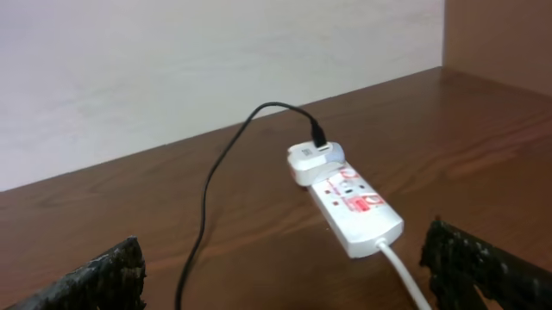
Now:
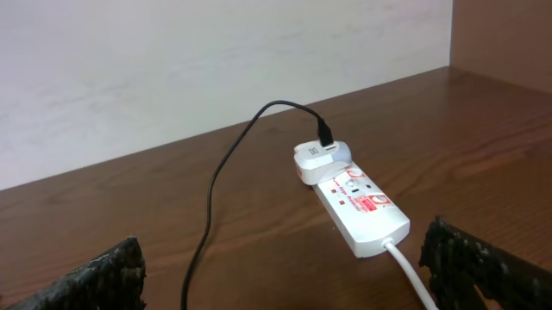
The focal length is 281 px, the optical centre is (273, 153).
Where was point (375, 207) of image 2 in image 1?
[368, 207]
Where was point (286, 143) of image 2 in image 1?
[280, 143]
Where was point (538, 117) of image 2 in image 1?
[528, 116]
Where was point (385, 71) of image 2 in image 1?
[379, 72]
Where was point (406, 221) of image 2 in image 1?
[400, 221]
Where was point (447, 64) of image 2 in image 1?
[440, 64]
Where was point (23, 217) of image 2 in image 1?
[14, 222]
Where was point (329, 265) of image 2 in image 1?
[323, 266]
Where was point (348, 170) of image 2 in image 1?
[342, 171]
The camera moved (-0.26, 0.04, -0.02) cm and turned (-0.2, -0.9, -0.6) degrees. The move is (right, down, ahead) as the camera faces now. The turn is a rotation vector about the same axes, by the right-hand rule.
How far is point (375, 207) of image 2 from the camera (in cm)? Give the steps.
In image 1: (368, 207)
Lens distortion: small
With the camera's turn undone = (368, 207) rotated by (0.2, 0.9, 0.6) degrees = (372, 207)
Shift in x = 372 - 375 = -3 px, too small to triangulate
Estimated depth ≈ 29.7 cm
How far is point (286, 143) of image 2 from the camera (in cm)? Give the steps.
In image 1: (280, 143)
Lens distortion: small
With the camera's turn undone = (280, 143) rotated by (0.2, 0.9, 0.6) degrees = (285, 142)
Shift in x = 285 - 286 = -1 px, too small to triangulate
Estimated depth ≈ 50.9 cm
